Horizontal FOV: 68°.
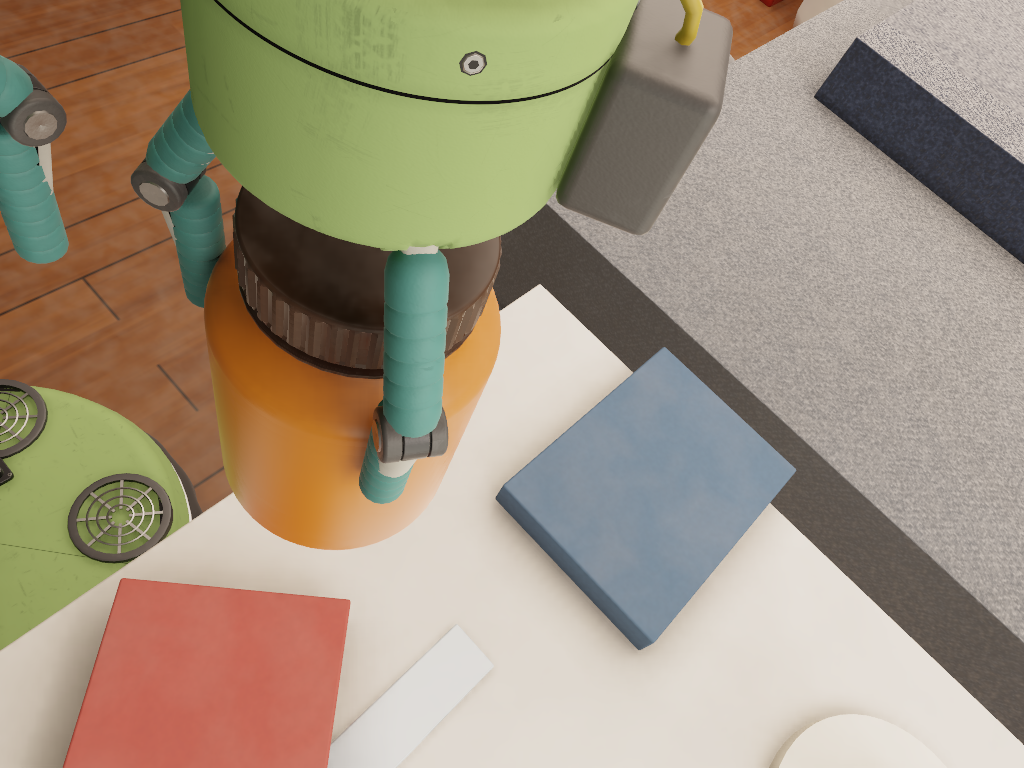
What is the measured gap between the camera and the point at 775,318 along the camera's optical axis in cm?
118.8

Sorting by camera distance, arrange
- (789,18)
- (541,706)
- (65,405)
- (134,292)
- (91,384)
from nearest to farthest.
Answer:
(541,706), (65,405), (91,384), (134,292), (789,18)

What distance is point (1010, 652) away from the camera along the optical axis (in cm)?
102.1

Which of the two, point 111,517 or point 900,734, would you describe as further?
point 111,517

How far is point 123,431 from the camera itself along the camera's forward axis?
117.6 centimetres

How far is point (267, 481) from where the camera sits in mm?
248

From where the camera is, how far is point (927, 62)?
1.456m

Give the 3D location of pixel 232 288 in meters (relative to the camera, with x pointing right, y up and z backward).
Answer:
(-0.079, 0.027, -0.214)

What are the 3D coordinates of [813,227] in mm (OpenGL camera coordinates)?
(531, 275, -1330)

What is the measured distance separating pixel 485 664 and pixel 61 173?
5.365ft

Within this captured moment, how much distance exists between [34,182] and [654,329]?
102.8 centimetres

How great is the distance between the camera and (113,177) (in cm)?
169.9

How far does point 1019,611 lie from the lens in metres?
1.022

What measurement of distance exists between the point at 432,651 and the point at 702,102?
47.0 cm

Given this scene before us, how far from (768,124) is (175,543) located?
4.365ft

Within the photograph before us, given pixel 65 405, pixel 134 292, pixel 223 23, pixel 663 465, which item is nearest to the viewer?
pixel 223 23

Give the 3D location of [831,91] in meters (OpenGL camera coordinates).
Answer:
(0.641, 0.587, -1.517)

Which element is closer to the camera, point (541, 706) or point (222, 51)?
point (222, 51)

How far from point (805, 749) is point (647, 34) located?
0.562 m

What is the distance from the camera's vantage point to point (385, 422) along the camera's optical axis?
17.7 cm

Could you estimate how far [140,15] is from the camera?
6.499 feet

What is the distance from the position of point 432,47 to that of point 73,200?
182.9 cm

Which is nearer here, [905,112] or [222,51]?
[222,51]
